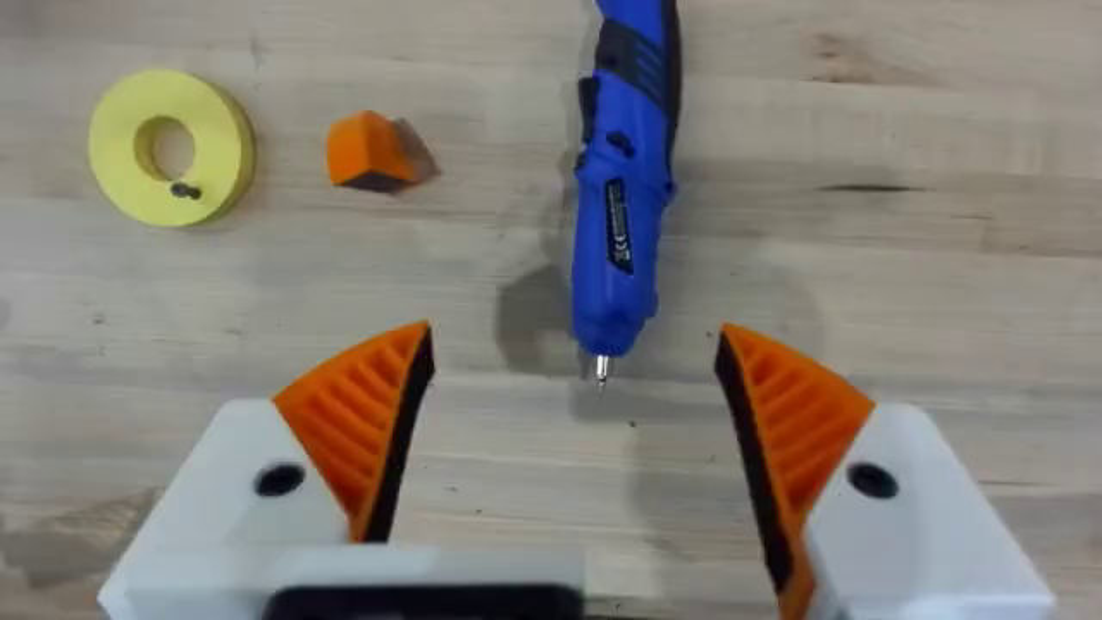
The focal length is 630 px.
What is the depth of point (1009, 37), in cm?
35.3
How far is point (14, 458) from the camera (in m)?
0.403
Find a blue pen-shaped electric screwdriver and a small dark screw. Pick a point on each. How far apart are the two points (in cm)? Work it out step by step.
Blue pen-shaped electric screwdriver: at (629, 95), depth ≈ 32.6 cm
Small dark screw: at (181, 190), depth ≈ 34.8 cm
Difference across the image ≈ 24.9 cm
Depth difference = 34.8 - 32.6 = 2.2 cm
Total distance = √(difference across the image² + depth difference²) = √(24.9² + 2.2²) = 25.0 cm
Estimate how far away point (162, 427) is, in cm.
39.7
